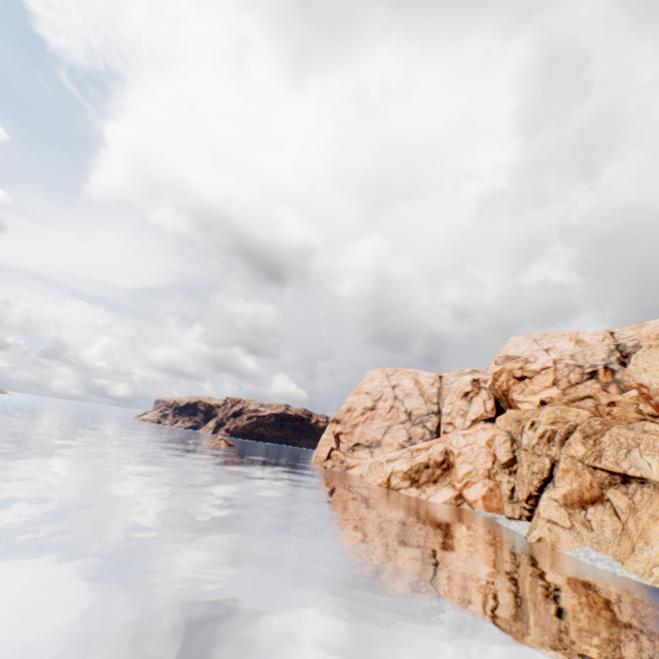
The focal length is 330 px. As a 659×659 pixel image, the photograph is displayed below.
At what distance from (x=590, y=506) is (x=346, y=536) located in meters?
26.2

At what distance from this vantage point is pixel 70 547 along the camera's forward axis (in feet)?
55.5

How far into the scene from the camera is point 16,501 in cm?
2242

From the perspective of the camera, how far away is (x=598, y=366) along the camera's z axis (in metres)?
53.5

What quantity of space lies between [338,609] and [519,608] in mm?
10446

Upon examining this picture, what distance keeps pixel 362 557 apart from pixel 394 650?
9.58 m

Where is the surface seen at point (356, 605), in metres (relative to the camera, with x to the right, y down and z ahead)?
(1.28, 12.94, 15.42)

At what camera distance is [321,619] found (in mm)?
13898

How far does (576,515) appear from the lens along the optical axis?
3297 cm

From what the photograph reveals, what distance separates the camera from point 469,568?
73.8 ft

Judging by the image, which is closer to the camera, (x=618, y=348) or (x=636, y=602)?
(x=636, y=602)

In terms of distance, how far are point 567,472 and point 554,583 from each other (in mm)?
16638

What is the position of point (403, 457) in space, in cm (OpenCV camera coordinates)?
(1298, 2260, 5809)

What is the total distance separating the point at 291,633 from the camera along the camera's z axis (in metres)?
12.7

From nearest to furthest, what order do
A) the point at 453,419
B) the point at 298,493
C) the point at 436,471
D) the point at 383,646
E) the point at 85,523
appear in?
1. the point at 383,646
2. the point at 85,523
3. the point at 298,493
4. the point at 436,471
5. the point at 453,419

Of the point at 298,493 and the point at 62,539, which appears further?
the point at 298,493

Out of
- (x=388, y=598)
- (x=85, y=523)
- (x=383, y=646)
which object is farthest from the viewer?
(x=85, y=523)

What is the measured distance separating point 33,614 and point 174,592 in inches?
188

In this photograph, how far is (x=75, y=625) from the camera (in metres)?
11.3

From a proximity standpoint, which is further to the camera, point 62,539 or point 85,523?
point 85,523

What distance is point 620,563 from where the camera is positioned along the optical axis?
27.7 m

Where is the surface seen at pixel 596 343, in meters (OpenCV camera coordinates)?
(48.05, 2.50, 59.25)

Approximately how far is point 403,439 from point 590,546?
48175mm
